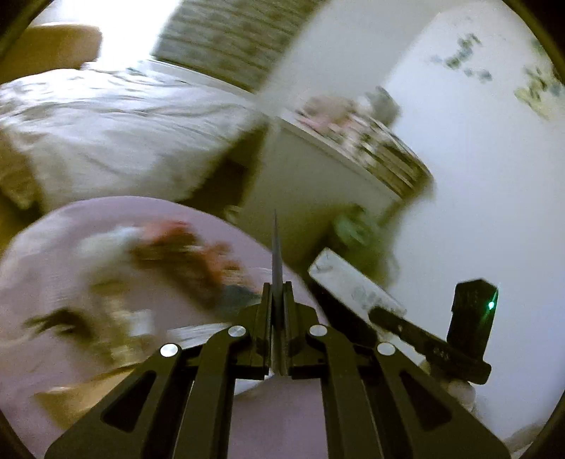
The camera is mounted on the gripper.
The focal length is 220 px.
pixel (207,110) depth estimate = 49.2 inches.
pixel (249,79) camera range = 59.4 inches.
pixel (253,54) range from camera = 53.8 inches.
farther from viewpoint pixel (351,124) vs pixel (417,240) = Pixel (351,124).
